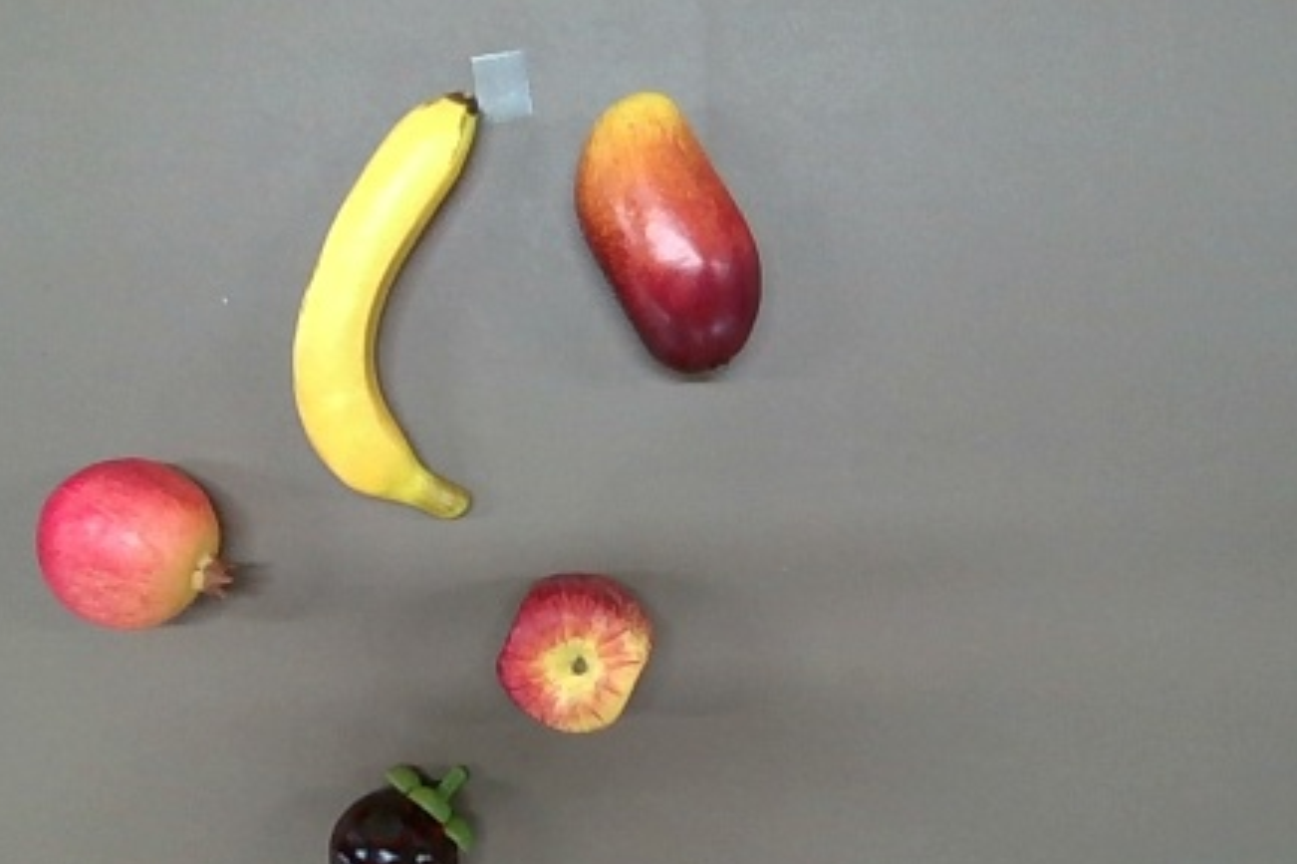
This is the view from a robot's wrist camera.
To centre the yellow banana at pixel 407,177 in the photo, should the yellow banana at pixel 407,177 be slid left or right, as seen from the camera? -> Right.
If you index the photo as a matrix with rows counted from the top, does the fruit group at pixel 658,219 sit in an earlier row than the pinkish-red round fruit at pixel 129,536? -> Yes.
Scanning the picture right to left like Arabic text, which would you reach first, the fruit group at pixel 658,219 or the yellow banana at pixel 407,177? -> The fruit group.
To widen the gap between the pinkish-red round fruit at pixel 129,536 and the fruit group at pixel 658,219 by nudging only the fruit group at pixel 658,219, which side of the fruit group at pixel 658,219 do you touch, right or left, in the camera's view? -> Left.
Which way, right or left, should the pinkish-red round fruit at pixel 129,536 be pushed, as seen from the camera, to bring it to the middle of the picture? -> Right.
